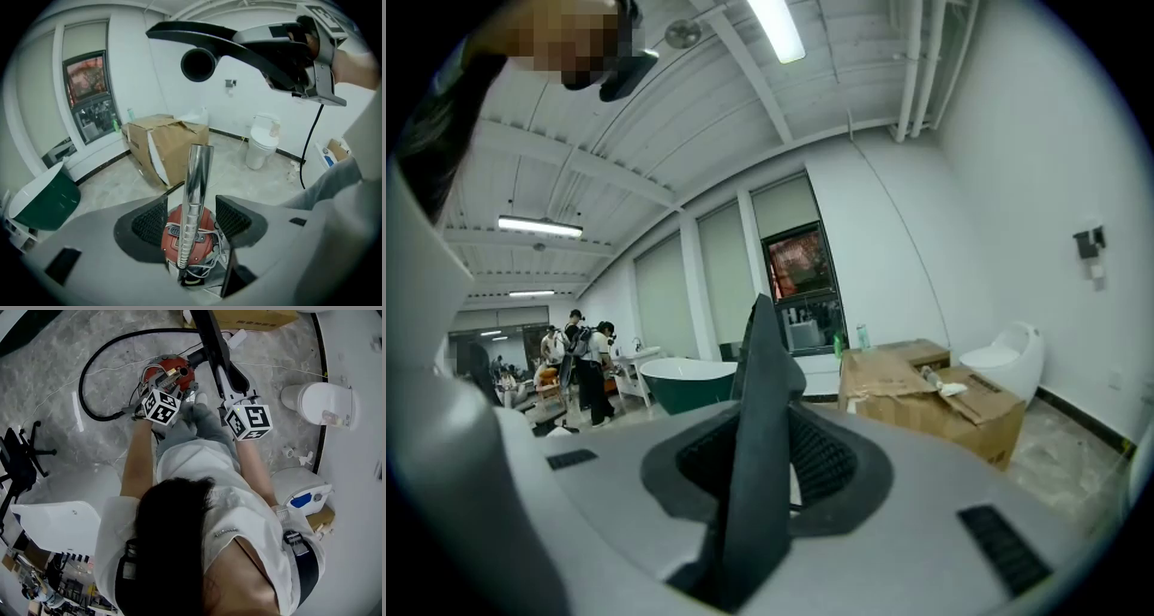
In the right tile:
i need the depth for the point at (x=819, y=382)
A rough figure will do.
1.7 metres
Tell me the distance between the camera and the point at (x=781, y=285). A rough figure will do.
2.1 metres
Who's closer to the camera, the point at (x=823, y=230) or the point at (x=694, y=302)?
The point at (x=823, y=230)
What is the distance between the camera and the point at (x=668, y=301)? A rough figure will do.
2.6 metres
